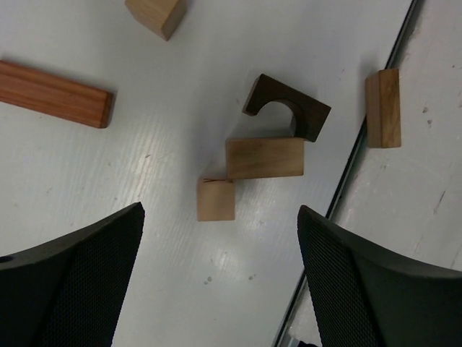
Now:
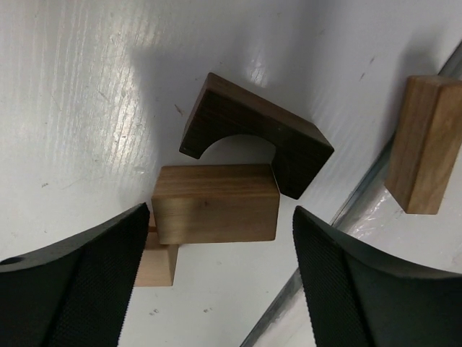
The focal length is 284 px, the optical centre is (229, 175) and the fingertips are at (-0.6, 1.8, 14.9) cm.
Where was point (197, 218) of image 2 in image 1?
[254, 156]
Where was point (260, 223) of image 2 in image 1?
[294, 160]
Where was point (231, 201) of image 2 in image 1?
[275, 143]
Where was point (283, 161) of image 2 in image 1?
[302, 116]
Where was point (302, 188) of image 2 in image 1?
[316, 133]
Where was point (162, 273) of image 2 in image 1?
[229, 204]
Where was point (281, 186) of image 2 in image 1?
[303, 134]
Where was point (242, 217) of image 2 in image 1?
[282, 156]
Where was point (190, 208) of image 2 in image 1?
[251, 149]
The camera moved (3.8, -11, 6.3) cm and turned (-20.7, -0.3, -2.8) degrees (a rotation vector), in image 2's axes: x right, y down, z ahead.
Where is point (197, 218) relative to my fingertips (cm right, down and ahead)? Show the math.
Same point in image 1: (254, 156)
Lens distortion: small
With the camera's turn undone = (254, 156) rotated by (20.7, 0.3, 2.8) degrees = (262, 47)
Disparity in y = 47 - 218 = -171 px
Pixels from centre = 47 - 175 = -128 px
Depth = (focal length * move down - pixels from centre * move ahead) / disparity = (284 * (-11) - (-128) * 6.3) / (-171) = (-3124 - (-806.4)) / (-171) = -2317.6 / (-171) = 13.6 cm
Right of the camera = (x - centre x) * depth / focal length = (197 - 229) * 13.6 / 284 = -1.5 cm
Down from the camera = (y - centre y) * depth / focal length = (218 - 175) * 13.6 / 284 = 2.1 cm
From the fingertips = (right, down, depth) - fingertips = (-1.5, 2.1, 13.6) - (-0.6, 1.8, 14.9) = (-0.9, 0.3, -1.3) cm
Between the fingers? yes
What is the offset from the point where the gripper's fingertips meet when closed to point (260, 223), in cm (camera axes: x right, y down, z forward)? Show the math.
Same point in image 1: (294, 160)
Lens distortion: small
With the camera's turn undone = (294, 160) rotated by (20.7, 0.3, 2.8) degrees = (305, 54)
Disparity in y = 54 - 223 = -169 px
Pixels from centre = 54 - 175 = -121 px
Depth = (focal length * move down - pixels from centre * move ahead) / disparity = (284 * (-11) - (-121) * 6.3) / (-169) = (-3124 - (-762.3)) / (-169) = -2361.7 / (-169) = 14.0 cm
Right of the camera = (x - centre x) * depth / focal length = (260 - 229) * 14.0 / 284 = 1.5 cm
Down from the camera = (y - centre y) * depth / focal length = (223 - 175) * 14.0 / 284 = 2.4 cm
From the fingertips = (right, down, depth) - fingertips = (1.5, 2.4, 14.0) - (-0.6, 1.8, 14.9) = (2.1, 0.6, -0.9) cm
Between the fingers? maybe
